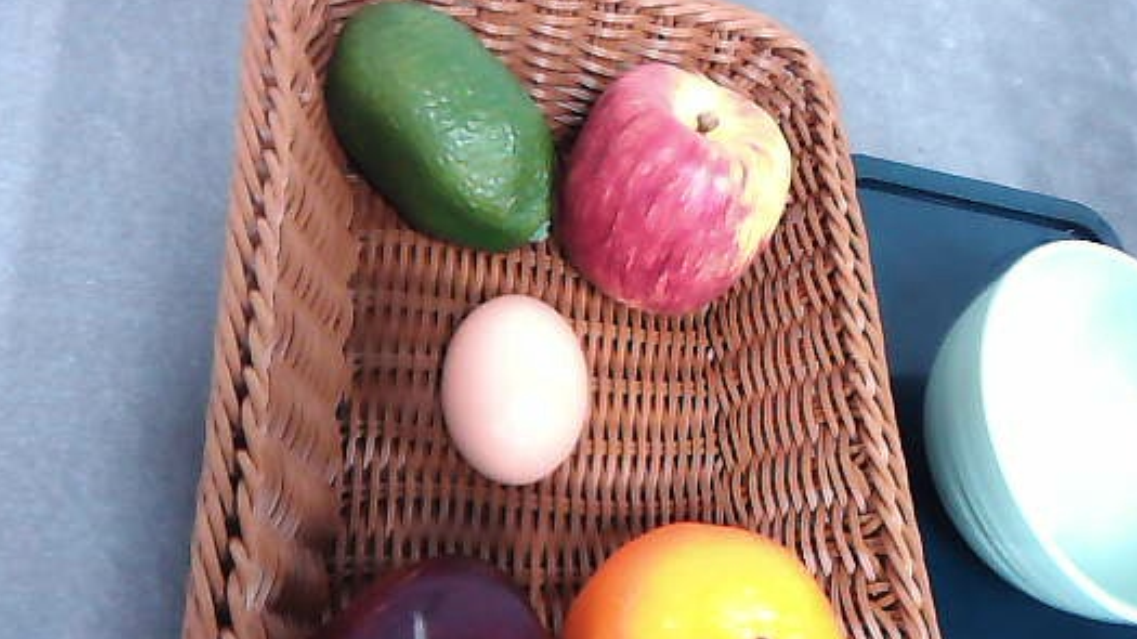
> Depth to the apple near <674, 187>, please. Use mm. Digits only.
291
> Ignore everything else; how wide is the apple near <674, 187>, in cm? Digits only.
6.8
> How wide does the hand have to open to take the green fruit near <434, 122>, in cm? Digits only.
5.4
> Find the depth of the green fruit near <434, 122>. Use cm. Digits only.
29.0
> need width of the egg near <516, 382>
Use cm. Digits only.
4.2
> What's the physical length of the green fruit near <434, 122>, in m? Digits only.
0.084
